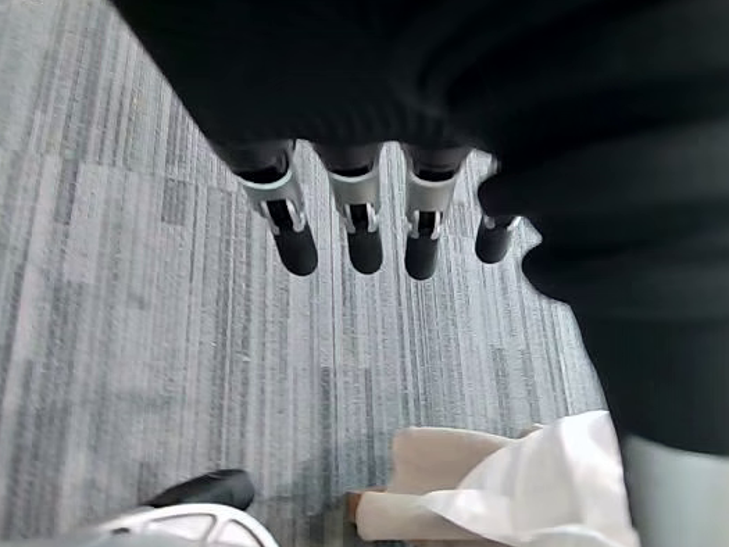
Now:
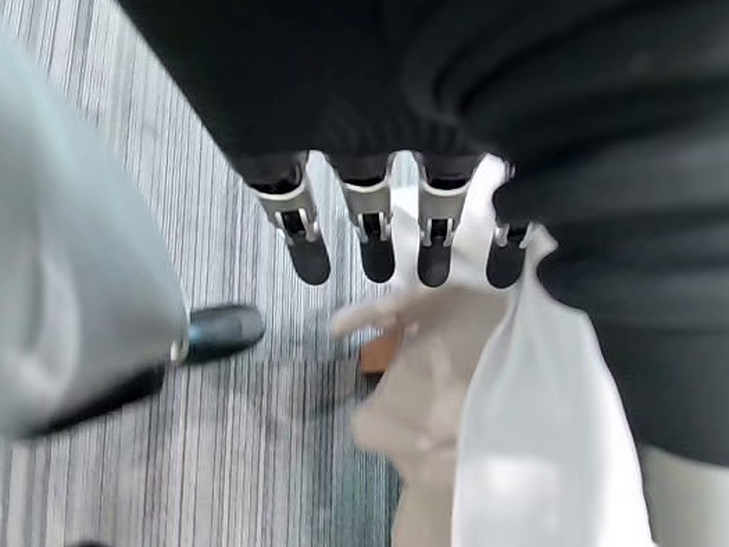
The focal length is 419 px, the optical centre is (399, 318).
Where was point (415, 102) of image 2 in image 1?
on the gripper
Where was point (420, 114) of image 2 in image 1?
on the gripper
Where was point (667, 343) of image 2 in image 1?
on the gripper
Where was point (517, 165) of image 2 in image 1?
on the gripper
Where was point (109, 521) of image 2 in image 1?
out of view
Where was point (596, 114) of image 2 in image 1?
on the gripper
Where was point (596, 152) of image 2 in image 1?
on the gripper
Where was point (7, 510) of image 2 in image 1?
out of view
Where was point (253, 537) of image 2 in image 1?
out of view
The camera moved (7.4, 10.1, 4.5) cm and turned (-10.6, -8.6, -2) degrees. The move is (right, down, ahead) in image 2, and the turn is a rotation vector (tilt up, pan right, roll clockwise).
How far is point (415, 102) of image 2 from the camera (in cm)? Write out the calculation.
Same point in image 1: it moves with the camera, so can't triangulate
Depth ≈ 7.1 cm
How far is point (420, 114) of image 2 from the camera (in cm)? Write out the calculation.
Same point in image 1: it moves with the camera, so can't triangulate
Depth ≈ 7.5 cm
